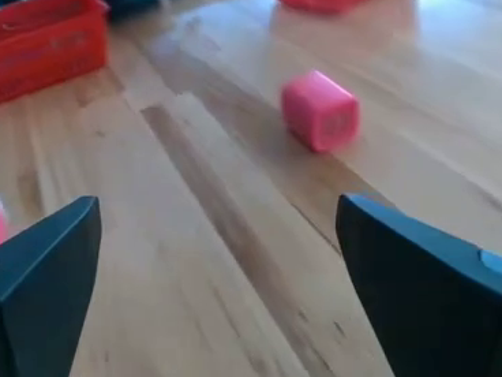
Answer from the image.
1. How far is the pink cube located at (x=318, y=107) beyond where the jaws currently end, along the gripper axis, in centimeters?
15.2 cm
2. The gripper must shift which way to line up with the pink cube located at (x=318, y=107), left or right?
Right
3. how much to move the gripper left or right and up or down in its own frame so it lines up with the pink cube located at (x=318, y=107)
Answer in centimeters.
Right by 6.6 cm; down by 2.0 cm
